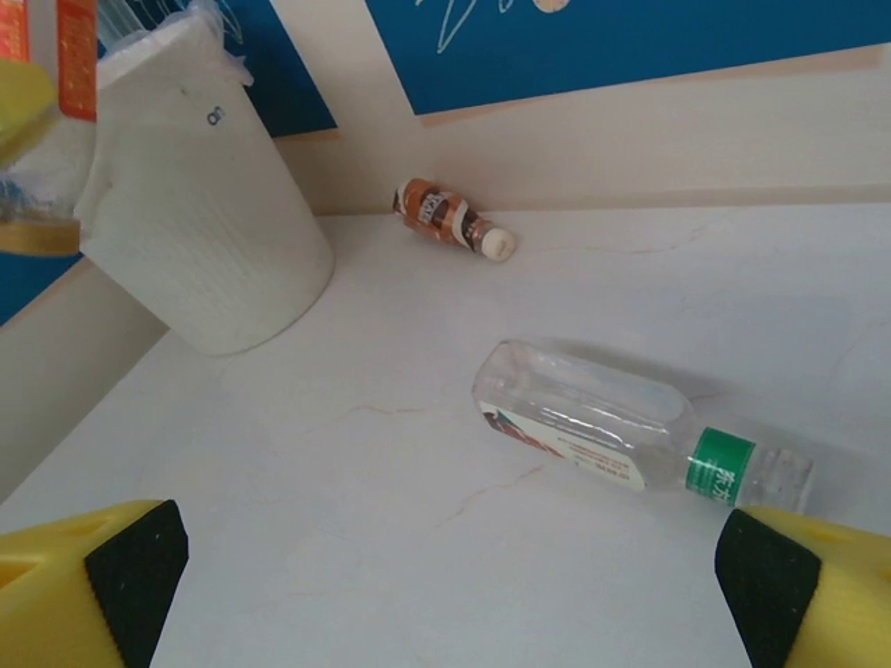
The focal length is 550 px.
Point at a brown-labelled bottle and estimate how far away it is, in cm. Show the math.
Pixel: (435, 212)
Opposite edges: (444, 243), (464, 200)
Size in pixels = √((464 - 444)² + (243 - 200)²) = 47 px
True size ≈ 5.1 cm
Distance from the camera = focal length · true size / size in pixels = 550 · 5.1 / 47 = 59.7 cm
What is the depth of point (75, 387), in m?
0.729
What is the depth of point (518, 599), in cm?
33.6
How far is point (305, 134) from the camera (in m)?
0.721
